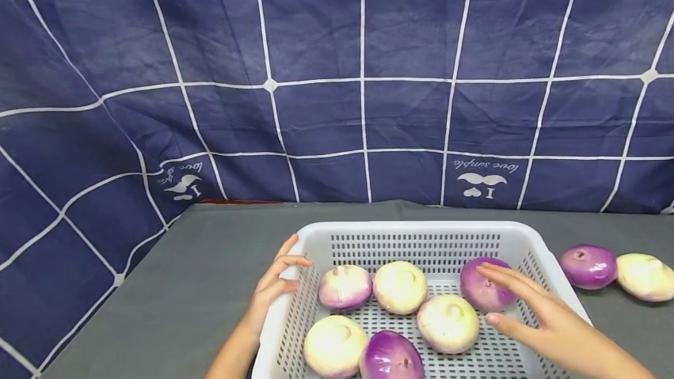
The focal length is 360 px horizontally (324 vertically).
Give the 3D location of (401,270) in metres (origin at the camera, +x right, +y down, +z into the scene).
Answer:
(0.091, 0.124, 0.510)

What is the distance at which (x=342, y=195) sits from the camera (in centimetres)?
75.9

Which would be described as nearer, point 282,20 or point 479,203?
point 282,20

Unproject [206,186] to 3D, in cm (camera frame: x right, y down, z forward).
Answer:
(-27.1, -1.0, 79.5)

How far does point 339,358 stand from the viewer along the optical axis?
1.403ft

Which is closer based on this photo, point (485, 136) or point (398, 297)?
point (398, 297)

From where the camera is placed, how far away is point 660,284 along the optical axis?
466 mm

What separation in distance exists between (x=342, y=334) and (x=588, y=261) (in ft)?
1.203

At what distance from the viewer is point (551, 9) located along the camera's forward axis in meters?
0.476

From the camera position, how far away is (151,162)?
0.651 m

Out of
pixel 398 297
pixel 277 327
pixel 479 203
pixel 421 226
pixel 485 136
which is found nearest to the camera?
pixel 277 327

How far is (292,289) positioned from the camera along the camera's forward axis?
459 millimetres

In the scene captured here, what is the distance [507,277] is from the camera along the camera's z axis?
366 millimetres

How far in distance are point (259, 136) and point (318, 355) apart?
41.6 centimetres

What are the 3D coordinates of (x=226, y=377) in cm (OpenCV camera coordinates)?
(-11.4, 21.8, 41.2)

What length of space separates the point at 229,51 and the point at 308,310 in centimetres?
43.7

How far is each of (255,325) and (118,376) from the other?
20.5 centimetres

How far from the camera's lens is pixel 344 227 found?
0.547m

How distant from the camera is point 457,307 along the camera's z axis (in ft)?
1.465

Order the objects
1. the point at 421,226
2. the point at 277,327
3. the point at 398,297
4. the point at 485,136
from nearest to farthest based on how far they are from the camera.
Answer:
1. the point at 277,327
2. the point at 398,297
3. the point at 421,226
4. the point at 485,136

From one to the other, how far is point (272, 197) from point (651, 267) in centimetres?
65.9

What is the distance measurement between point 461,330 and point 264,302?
0.237 metres
